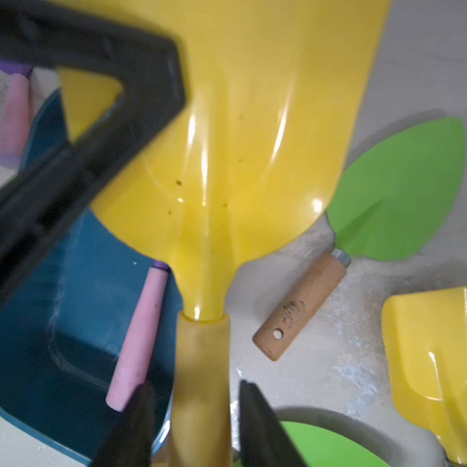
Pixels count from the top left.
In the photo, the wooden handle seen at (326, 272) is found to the right of the gripper.
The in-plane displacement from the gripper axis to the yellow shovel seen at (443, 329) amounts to 0.163 m right and 0.041 m down.
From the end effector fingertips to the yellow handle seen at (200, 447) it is 0.019 m.
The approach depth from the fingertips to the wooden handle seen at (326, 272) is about 0.108 m.
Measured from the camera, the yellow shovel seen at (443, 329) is 0.182 m away.
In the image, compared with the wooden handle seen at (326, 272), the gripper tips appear lower.
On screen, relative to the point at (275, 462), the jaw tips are higher.
